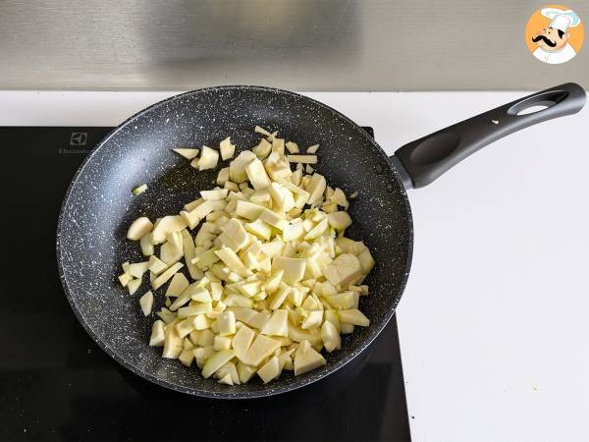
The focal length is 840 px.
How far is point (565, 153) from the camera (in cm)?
76.3
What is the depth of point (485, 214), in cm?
72.7
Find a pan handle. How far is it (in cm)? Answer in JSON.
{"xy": [481, 134], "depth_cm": 68.9}
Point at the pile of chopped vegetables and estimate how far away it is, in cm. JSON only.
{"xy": [252, 266], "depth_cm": 67.0}
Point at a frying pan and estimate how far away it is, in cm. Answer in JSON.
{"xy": [179, 186], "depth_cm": 74.8}
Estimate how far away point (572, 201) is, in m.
0.74
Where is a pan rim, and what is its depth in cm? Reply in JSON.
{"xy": [206, 392], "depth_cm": 59.5}
